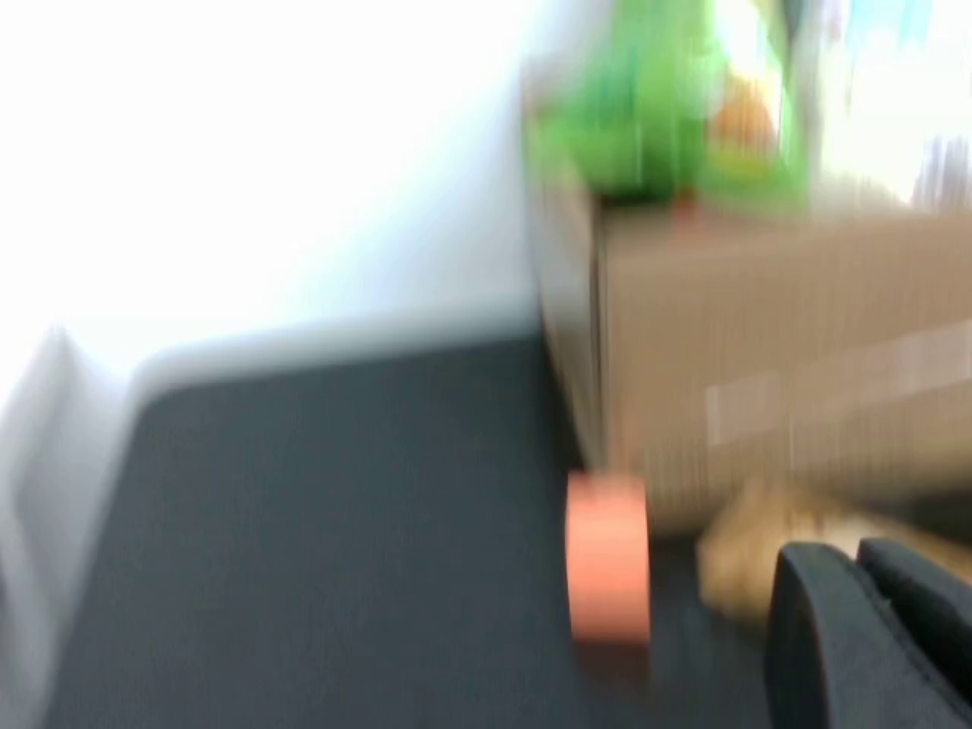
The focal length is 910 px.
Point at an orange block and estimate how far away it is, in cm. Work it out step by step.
Pixel: (605, 504)
Opposite edges: (605, 478), (609, 642)
Size in the image = √((609 - 605)² + (642 - 478)²) = 164 px
Actual size ≈ 7.7 cm
Depth = focal length · actual size / size in the image = 910 · 7.7 / 164 = 42.7 cm
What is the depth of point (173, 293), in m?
0.602
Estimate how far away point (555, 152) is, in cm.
44.2
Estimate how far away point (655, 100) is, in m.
0.406
